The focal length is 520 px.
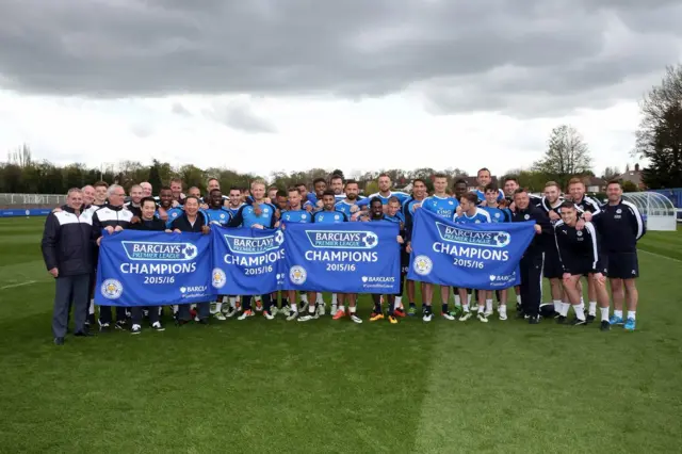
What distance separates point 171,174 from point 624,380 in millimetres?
76821

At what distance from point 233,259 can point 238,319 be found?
3.24 feet

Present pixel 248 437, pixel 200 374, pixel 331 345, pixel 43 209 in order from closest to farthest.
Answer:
pixel 248 437, pixel 200 374, pixel 331 345, pixel 43 209

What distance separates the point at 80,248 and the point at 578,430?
6.44 m

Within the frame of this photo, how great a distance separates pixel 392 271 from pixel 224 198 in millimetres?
3263

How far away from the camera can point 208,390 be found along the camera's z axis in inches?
203

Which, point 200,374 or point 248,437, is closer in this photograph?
point 248,437

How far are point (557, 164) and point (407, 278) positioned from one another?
56.8 meters

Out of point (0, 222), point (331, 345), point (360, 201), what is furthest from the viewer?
point (0, 222)

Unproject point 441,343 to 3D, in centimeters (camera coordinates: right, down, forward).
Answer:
(133, 154, 684)

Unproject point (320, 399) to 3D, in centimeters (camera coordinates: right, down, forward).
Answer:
(-20, 162, 489)

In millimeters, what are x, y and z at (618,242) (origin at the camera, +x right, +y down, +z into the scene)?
(4076, 227, 7621)

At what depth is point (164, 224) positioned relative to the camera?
827cm

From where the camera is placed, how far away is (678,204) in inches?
1459

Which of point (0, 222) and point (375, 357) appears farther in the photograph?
point (0, 222)

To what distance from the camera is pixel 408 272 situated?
8.21 metres

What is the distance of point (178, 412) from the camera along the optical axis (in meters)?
4.61

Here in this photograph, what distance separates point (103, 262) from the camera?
759 cm

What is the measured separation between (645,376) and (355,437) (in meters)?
3.38

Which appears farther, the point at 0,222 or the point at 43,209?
the point at 43,209

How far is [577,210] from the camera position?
7691mm

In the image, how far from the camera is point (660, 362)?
5930 mm

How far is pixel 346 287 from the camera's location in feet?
27.0
